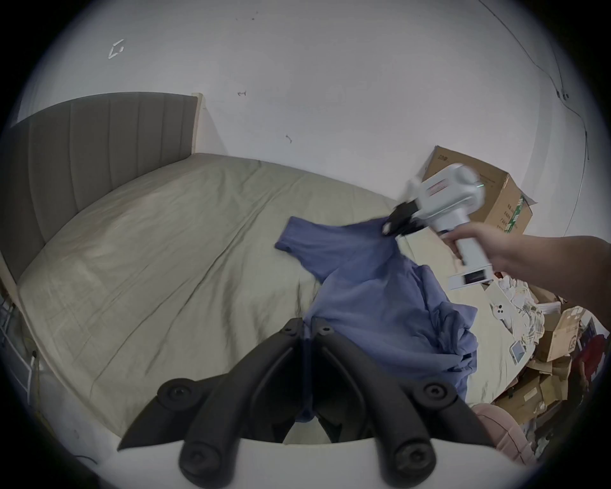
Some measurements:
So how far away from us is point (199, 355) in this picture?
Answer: The camera sees point (199, 355) at a depth of 169 mm.
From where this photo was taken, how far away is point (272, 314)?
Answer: Point (272, 314) lies at roughly 248 mm from the camera.
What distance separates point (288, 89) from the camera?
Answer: The scene depth at point (288, 89) is 755 mm.
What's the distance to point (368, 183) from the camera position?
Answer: The camera sees point (368, 183) at a depth of 1092 mm.
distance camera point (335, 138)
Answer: Point (335, 138) lies at roughly 929 mm from the camera.
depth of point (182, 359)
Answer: From the lens, point (182, 359) is about 155 mm away.
